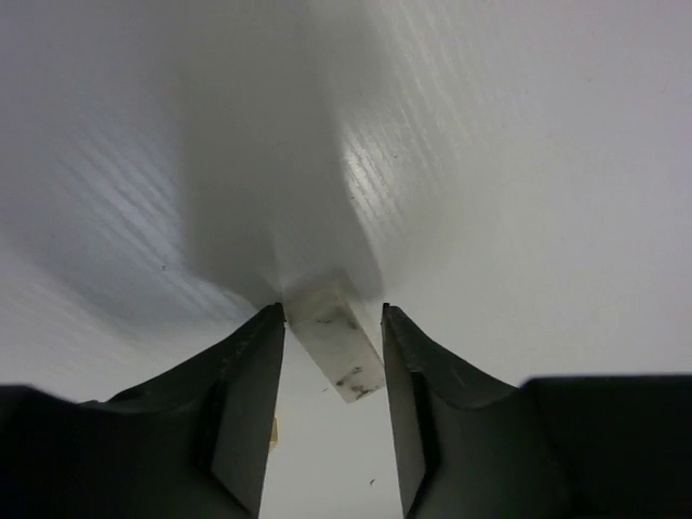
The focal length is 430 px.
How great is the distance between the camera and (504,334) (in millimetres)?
191

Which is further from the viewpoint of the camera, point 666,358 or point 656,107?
point 666,358

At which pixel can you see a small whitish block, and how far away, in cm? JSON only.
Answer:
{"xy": [341, 348], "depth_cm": 14.9}

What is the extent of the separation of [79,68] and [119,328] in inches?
3.12

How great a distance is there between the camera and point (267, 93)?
106 mm

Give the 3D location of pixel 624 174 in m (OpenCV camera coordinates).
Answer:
(0.099, -0.031, 0.151)

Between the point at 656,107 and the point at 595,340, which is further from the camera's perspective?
the point at 595,340

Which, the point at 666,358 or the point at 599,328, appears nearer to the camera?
the point at 599,328

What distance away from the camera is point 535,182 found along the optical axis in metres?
0.14

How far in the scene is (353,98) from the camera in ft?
0.37

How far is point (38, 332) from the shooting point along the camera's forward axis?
0.427ft

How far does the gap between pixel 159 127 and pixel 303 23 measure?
43mm

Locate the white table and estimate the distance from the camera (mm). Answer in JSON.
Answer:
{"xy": [519, 162], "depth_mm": 137}

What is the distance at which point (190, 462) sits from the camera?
0.201 ft

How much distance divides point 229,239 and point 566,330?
0.16 metres

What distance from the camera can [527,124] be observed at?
0.13 metres

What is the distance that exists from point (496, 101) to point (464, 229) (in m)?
0.04

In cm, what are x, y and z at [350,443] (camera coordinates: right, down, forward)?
(0.0, 9.3, 21.3)

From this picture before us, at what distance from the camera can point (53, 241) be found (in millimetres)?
115
